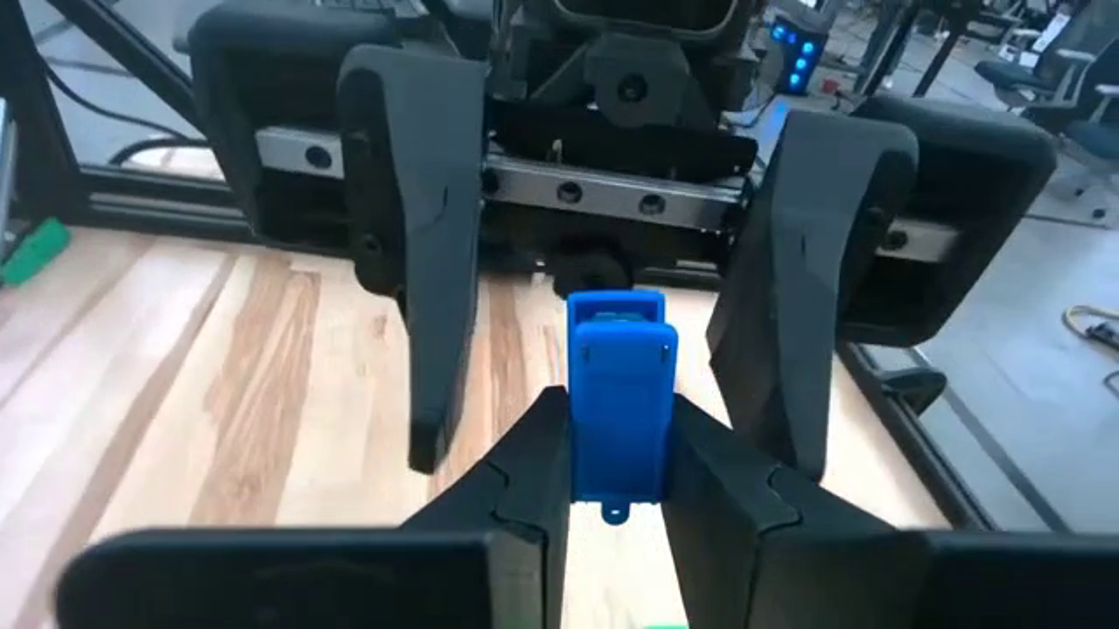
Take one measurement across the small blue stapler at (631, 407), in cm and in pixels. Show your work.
True span ~ 1.7 cm
Opposite edges: (569, 407), (672, 407)
Span in pixels = 672 - 569 = 103 px
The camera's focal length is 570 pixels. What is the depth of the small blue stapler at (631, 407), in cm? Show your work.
Distance from the camera = focal length * true span / span in pixels = 570 * 1.7 / 103 = 9.4 cm
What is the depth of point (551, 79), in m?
0.14
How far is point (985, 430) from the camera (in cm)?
200.1
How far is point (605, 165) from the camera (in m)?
0.14
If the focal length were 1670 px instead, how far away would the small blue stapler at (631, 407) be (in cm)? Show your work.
Distance from the camera = focal length * true span / span in pixels = 1670 * 1.7 / 103 = 27.6 cm
